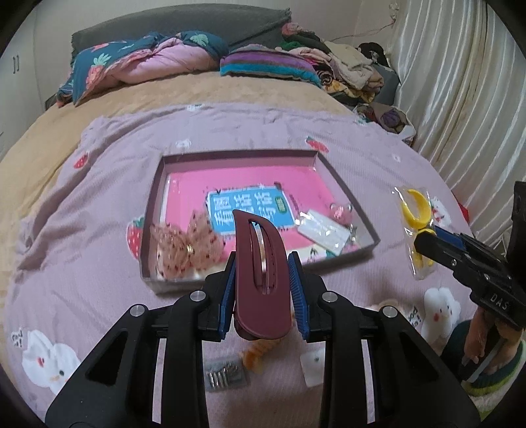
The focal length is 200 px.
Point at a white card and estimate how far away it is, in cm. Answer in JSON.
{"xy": [324, 230], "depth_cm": 27.8}
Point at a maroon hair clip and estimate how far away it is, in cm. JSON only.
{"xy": [261, 276], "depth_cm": 10.4}
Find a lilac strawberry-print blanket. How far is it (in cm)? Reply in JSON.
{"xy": [98, 204], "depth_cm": 25.1}
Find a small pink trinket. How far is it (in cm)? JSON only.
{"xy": [338, 210], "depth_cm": 28.7}
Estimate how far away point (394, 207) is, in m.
0.354
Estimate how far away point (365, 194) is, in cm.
36.6
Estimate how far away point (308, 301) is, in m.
0.078
